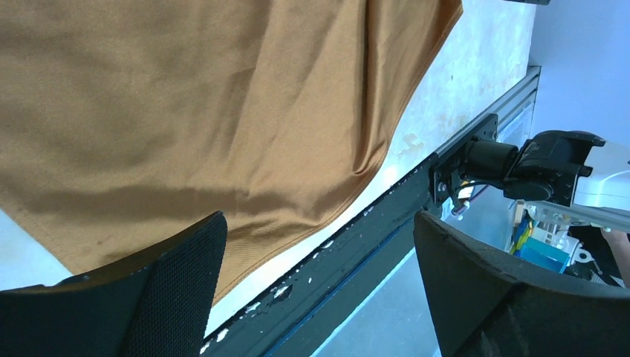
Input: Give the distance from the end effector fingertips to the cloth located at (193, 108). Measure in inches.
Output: 4.3
